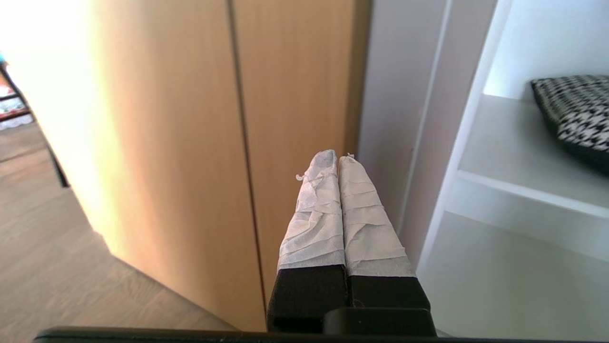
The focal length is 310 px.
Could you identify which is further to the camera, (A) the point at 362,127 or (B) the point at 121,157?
(B) the point at 121,157

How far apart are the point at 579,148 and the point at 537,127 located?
0.215 m

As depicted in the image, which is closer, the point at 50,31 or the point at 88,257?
the point at 50,31

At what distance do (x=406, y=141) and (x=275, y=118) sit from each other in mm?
198

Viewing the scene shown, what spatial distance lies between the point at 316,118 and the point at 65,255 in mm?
1186

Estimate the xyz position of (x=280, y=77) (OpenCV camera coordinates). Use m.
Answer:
(-0.030, -0.116, 0.367)

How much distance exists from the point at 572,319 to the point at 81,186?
1.383m

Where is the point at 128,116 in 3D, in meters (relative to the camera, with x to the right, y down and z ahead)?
(-0.329, -0.110, 0.568)

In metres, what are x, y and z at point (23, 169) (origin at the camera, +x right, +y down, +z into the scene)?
(-1.439, -0.029, 1.545)

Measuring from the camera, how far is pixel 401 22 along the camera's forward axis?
37.7cm

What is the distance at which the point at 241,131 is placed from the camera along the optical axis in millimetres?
438

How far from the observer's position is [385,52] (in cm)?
40.4

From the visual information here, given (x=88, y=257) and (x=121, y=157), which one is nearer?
(x=121, y=157)

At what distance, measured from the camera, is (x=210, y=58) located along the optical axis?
406 mm

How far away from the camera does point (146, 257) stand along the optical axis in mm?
916

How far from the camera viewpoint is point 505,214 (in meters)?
1.007

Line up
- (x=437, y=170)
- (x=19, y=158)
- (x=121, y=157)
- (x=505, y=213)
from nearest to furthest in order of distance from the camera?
(x=437, y=170) < (x=121, y=157) < (x=505, y=213) < (x=19, y=158)

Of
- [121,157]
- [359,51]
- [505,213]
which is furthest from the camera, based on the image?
[505,213]

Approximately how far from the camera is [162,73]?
0.464 metres

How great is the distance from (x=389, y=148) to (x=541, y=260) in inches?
30.85

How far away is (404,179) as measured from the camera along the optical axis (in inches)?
19.52

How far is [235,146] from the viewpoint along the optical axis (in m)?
0.460

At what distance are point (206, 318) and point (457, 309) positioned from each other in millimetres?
706
